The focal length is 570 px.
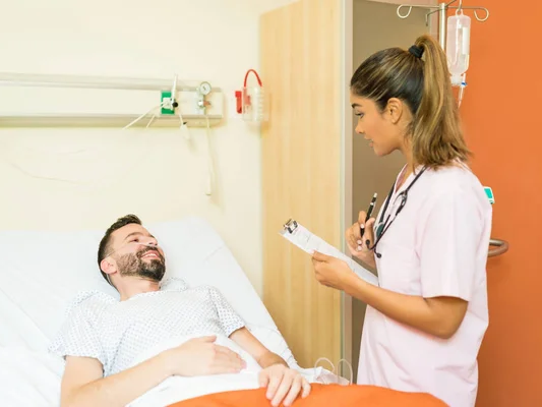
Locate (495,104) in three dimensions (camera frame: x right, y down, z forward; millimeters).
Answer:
(957, -422, 2425)

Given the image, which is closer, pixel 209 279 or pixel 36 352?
pixel 36 352

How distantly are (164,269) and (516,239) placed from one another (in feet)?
4.82

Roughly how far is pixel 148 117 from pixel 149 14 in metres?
0.42

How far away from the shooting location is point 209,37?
96.5 inches

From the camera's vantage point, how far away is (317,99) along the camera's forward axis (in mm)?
2178

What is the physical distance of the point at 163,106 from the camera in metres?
2.31

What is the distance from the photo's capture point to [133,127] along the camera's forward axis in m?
2.34

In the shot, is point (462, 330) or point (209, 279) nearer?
point (462, 330)

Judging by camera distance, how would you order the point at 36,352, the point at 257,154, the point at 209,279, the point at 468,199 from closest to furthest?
the point at 468,199
the point at 36,352
the point at 209,279
the point at 257,154

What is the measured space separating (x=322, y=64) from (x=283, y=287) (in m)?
0.99

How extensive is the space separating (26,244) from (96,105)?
59 centimetres

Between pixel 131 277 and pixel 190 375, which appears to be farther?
pixel 131 277

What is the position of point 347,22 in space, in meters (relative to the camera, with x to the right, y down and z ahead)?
(0.27, -0.64, 2.02)

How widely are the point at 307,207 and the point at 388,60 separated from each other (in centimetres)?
95

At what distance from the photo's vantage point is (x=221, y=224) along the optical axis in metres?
2.58

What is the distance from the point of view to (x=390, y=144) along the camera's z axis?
152 centimetres

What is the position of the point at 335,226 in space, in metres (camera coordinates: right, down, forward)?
(0.24, 0.09, 2.13)

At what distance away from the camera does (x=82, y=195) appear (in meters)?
2.26

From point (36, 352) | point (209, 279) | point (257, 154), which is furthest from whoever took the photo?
point (257, 154)

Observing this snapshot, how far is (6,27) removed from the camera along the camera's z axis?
206cm

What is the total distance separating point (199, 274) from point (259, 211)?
2.03ft

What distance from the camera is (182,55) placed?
7.86ft
